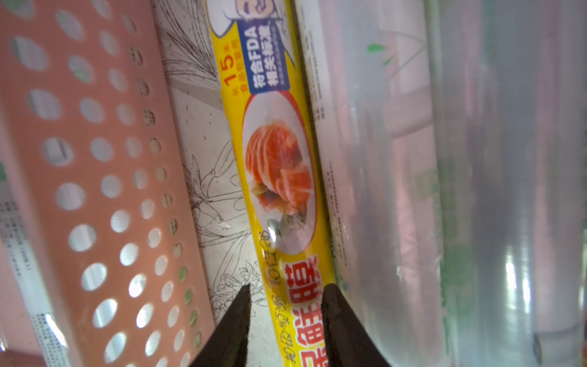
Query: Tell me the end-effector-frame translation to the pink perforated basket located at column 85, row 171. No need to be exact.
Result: left by 8 centimeters, up by 6 centimeters, forward by 1 centimeter
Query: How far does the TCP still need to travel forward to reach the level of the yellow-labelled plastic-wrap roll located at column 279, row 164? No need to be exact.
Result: 2 centimeters
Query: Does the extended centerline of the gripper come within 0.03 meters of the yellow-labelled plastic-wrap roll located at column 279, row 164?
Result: no
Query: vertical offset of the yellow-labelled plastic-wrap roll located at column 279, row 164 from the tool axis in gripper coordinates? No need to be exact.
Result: up by 5 centimeters
